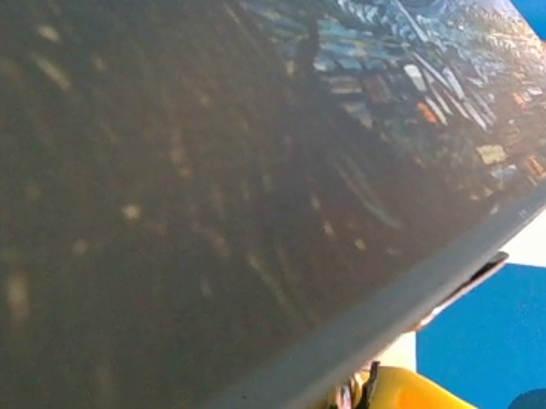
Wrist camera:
<question>From the camera's point of view, is pixel (235, 215) or pixel (519, 276) farther away?</question>
<answer>I think pixel (519, 276).</answer>
<question>Find the depth of pixel (528, 380). No need to be exact.</question>
<answer>That's 28 inches.</answer>
<question>How far from the camera would you say pixel (526, 346) is? No need to be exact.</question>
<answer>It's roughly 29 inches from the lens.</answer>
<question>How far is pixel (536, 23) from where the picture was taken? No need to be exact.</question>
<answer>It's 27 inches away.</answer>
